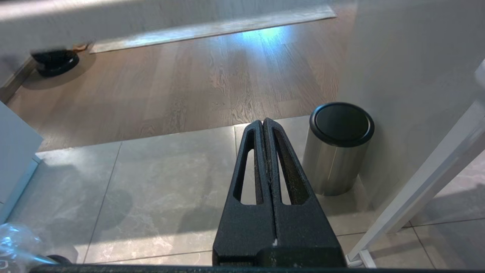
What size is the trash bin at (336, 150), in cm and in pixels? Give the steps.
Physical span ≈ 35.7 cm
Endpoints: (329, 195), (345, 102)
Span in pixels = sqrt((345 - 329)^2 + (195 - 102)^2) = 94 px
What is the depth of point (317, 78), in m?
1.38
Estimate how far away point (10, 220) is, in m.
1.01
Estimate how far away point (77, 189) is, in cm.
107.8
